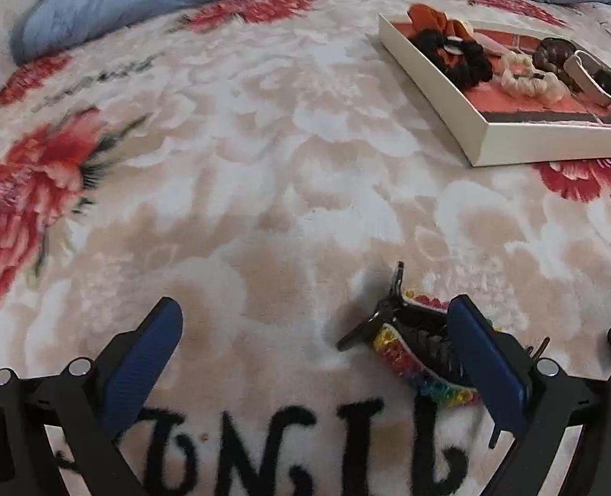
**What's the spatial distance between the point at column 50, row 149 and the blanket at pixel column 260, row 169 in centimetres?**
around 25.3 centimeters

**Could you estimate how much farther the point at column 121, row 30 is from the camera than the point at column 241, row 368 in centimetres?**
around 40.4 centimeters

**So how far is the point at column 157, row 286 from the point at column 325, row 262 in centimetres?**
around 8.8 centimeters

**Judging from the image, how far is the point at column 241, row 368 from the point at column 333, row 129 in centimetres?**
around 16.4 centimeters

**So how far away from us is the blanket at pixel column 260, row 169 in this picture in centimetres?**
around 19.8 centimeters

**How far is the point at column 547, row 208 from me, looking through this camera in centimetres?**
around 16.5 centimeters

